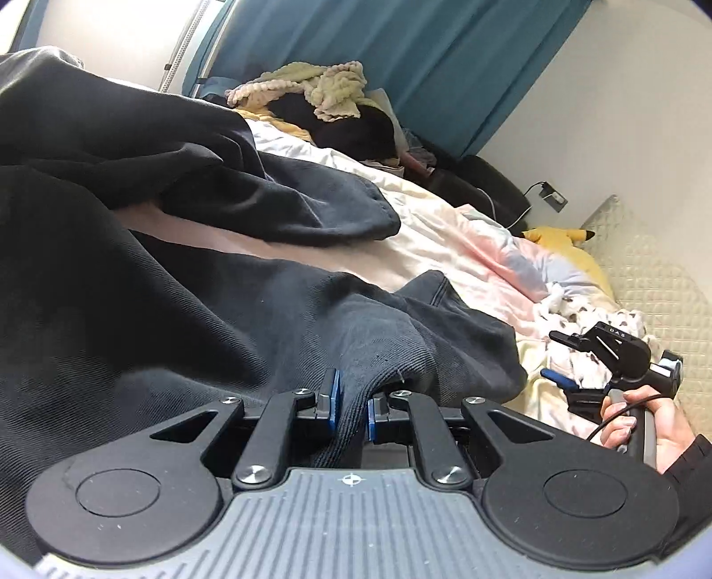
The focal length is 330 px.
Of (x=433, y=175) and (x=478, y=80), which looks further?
(x=478, y=80)

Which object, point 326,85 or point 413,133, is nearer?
point 326,85

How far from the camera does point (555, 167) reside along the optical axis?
4.704ft

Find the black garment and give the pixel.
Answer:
[200,320]

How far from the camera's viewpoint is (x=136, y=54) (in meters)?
0.938

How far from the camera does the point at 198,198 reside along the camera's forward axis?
278 mm

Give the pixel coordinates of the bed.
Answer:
[445, 231]

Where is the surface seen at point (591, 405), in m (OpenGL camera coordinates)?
(0.297, -0.132, -0.321)

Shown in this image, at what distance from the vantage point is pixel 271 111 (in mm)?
1108

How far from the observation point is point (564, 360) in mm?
542

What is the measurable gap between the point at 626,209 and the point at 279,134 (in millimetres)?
1404

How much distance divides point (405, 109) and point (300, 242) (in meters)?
1.591

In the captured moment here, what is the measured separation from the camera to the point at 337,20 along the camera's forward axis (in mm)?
1118

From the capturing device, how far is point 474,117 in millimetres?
1706

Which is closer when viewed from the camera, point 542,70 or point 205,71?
point 205,71

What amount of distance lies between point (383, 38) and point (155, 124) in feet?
5.011

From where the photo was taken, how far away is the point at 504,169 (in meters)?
1.737

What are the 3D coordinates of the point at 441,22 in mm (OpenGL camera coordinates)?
(446, 1383, -1203)

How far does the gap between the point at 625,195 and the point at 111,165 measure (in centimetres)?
171.1
